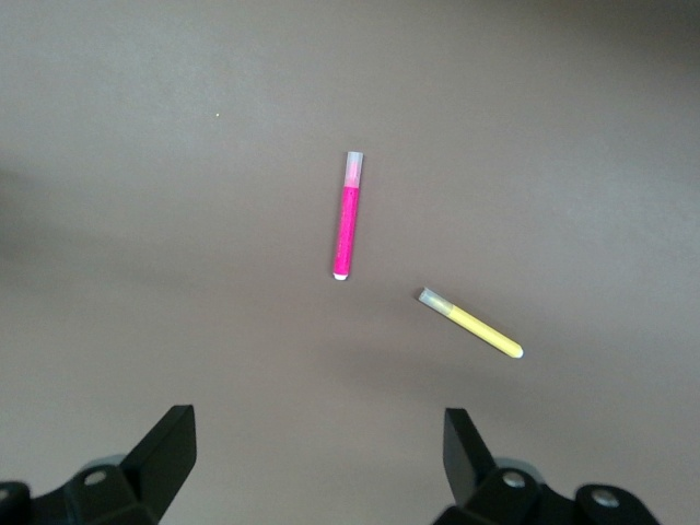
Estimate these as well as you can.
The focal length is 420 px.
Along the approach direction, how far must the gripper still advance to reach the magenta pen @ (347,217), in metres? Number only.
0.286
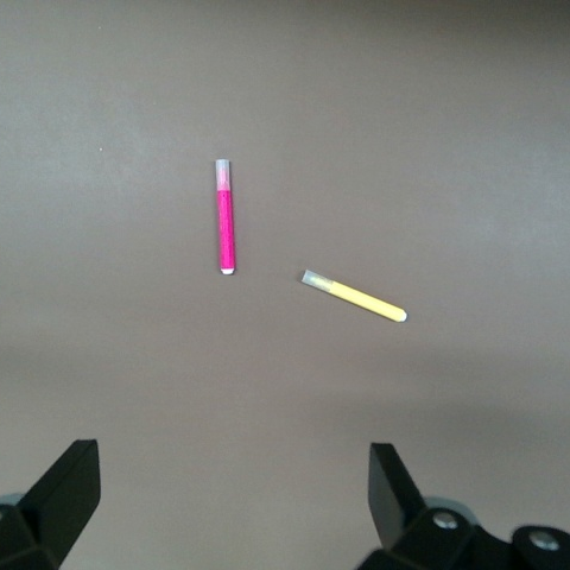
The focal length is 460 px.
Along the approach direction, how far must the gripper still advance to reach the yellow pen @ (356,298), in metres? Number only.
0.393
